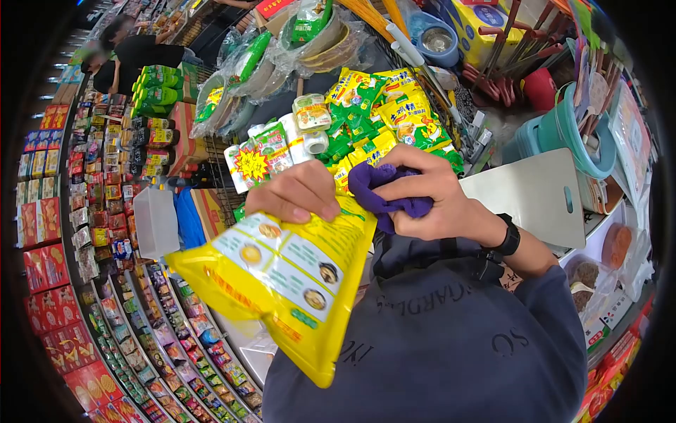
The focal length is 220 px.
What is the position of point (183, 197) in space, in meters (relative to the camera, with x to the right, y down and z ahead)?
(-0.654, -0.056, 0.755)

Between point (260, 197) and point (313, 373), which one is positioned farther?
point (260, 197)

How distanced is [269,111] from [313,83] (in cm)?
22.4

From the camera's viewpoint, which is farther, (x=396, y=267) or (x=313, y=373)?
(x=396, y=267)

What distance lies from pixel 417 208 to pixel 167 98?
3.539ft

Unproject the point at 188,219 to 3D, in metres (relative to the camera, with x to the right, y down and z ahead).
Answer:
(-0.609, 0.033, 0.737)

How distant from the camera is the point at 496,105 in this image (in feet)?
2.933

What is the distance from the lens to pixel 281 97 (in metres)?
0.782

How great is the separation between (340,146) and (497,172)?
0.658 meters

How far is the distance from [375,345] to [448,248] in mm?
244

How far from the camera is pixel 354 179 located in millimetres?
217

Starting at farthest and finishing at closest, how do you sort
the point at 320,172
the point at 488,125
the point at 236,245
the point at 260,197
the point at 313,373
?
the point at 488,125, the point at 320,172, the point at 260,197, the point at 236,245, the point at 313,373

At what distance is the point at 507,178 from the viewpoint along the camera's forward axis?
0.684 metres

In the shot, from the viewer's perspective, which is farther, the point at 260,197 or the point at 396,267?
the point at 396,267

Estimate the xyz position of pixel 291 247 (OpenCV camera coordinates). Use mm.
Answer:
(-30, 24, 140)

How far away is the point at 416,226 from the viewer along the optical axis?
0.682ft

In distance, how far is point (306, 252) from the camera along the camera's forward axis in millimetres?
143

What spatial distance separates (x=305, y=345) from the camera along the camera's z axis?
0.115 meters

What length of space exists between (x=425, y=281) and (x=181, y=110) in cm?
108.3

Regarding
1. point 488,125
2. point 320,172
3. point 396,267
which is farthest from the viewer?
point 488,125

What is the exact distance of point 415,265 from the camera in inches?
14.84

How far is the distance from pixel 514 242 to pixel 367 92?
1.724 ft

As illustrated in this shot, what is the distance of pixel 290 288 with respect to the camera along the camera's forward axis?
4.91 inches
